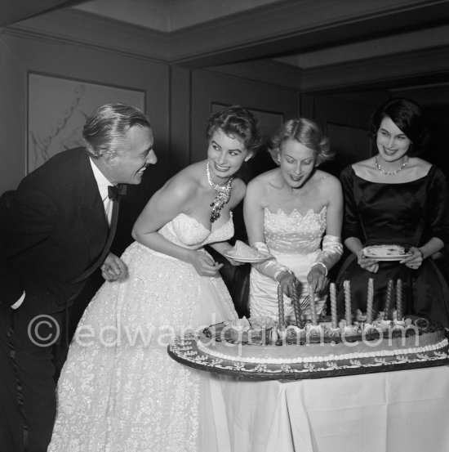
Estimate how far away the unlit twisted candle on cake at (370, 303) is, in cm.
254.5
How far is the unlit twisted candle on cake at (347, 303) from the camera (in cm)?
247.1
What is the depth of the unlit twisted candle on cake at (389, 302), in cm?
263.3
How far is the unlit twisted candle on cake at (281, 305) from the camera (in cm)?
244.7
